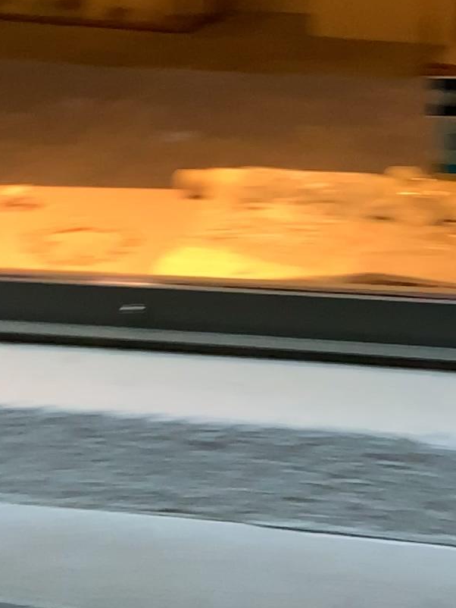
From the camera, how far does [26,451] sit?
1666 mm

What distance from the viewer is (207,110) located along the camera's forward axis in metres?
4.05

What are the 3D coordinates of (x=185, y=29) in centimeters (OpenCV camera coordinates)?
(-16, -102, 446)

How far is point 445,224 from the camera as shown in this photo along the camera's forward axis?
185 centimetres

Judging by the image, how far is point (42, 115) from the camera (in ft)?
13.4

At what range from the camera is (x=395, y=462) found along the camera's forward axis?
1544mm

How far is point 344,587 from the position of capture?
64.1 inches

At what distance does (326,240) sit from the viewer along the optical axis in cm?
183

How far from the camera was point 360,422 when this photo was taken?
1548mm

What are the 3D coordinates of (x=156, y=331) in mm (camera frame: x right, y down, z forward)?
(-102, 38, 1739)

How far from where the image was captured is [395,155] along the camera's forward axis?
3.61 meters

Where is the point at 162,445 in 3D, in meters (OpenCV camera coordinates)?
(-0.09, 0.18, 1.61)
